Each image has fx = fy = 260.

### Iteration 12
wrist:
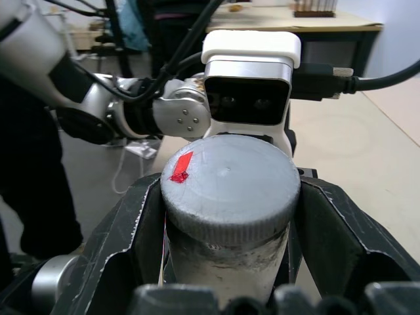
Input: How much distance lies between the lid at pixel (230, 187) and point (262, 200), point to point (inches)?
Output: approximately 0.4 in
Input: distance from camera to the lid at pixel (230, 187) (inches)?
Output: approximately 3.3 in
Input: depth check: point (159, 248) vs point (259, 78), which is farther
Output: point (259, 78)
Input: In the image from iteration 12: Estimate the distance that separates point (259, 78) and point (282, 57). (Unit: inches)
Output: approximately 0.6 in
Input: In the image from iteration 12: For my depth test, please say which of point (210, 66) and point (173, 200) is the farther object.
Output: point (210, 66)

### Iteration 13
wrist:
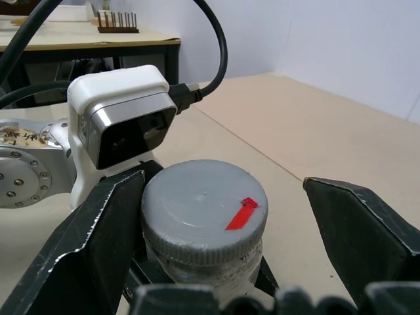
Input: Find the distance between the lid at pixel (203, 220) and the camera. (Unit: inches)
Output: approximately 3.6 in
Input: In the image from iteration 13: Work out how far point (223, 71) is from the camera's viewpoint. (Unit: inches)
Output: approximately 7.0 in
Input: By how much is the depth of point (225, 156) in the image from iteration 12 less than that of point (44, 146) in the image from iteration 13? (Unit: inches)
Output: 3.4 in
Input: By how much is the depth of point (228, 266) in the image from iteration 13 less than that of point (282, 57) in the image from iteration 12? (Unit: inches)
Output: 1.3 in
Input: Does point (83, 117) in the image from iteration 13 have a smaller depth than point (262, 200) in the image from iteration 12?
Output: no
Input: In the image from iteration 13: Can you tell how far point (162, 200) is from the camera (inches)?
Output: approximately 3.9 in
